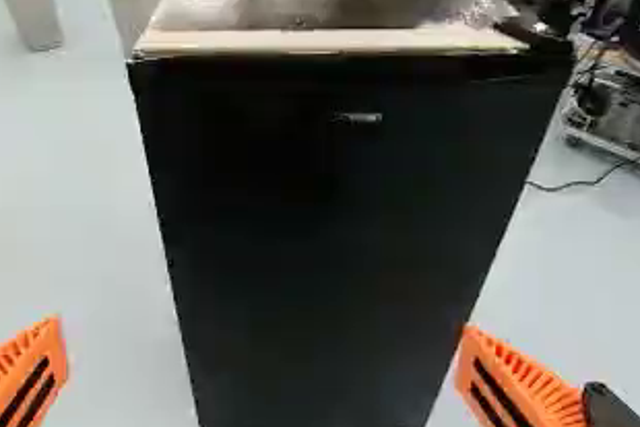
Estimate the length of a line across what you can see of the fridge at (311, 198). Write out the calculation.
Real span ≈ 46.6 cm
Opposite edges: (153, 198), (519, 198)
Apparent span = 519 - 153 = 366 px
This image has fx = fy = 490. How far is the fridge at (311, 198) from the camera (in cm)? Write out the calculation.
Depth = focal length · real span / apparent span = 490 · 46.6 / 366 = 62.4 cm
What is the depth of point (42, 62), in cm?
252.6
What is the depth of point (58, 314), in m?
1.271
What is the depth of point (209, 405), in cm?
94.8
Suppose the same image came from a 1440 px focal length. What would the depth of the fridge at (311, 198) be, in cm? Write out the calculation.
Depth = focal length · real span / apparent span = 1440 · 46.6 / 366 = 183.3 cm
